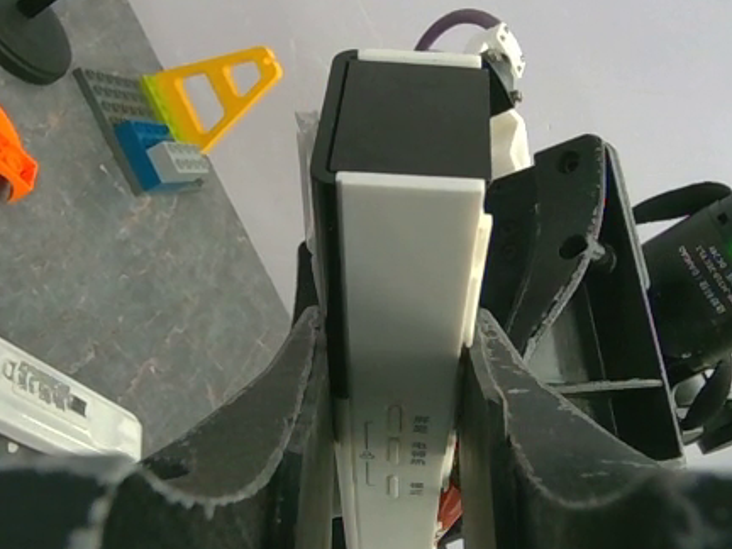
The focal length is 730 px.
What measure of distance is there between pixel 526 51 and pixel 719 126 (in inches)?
9.31

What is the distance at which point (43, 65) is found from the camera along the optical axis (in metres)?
0.59

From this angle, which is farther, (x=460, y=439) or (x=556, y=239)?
(x=556, y=239)

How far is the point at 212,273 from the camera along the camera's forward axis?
737 mm

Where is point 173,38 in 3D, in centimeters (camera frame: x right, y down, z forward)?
(-23.8, -29.4, 90.4)

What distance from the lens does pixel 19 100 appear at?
56.7 cm

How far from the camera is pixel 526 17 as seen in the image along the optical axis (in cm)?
82.4

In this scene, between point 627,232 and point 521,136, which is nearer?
point 627,232

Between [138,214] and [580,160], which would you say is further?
[138,214]

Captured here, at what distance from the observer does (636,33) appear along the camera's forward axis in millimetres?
802

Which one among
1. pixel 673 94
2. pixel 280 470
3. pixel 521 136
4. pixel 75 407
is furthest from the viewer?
pixel 673 94

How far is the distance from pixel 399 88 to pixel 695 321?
21.7cm

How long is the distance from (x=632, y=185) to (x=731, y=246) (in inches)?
23.26

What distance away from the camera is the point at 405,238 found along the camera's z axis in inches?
3.81

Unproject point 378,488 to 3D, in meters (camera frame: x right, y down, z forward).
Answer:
(0.003, 0.043, 0.150)

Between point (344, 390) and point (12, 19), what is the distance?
0.58 meters

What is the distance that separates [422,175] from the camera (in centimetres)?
9.0

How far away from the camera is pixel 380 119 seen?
9.7cm

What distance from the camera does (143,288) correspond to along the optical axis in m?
0.61

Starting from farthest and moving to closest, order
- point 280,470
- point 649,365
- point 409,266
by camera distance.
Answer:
point 649,365 → point 409,266 → point 280,470

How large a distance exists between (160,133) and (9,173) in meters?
0.23

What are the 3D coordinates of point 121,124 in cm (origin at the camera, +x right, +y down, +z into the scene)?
(-22.0, -13.6, 66.5)

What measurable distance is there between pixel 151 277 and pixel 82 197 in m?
0.09
